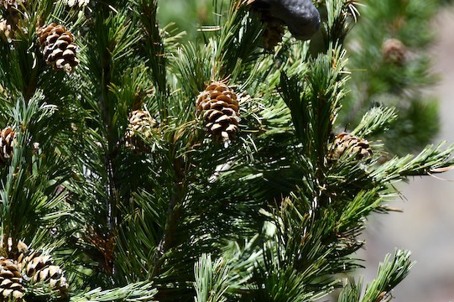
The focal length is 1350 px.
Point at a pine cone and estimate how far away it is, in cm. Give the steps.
Location: (219, 111)
Edge pixels: (210, 81), (228, 143)
Span in pixels = √((228 − 210)² + (143 − 81)²) = 65 px
Physical span ≈ 7.4 cm
Depth = focal length × physical span / span in pixels = 1350 × 7.4 / 65 = 153.7 cm
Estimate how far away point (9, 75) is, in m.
1.601
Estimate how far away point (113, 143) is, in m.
1.641
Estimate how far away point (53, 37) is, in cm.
156.5
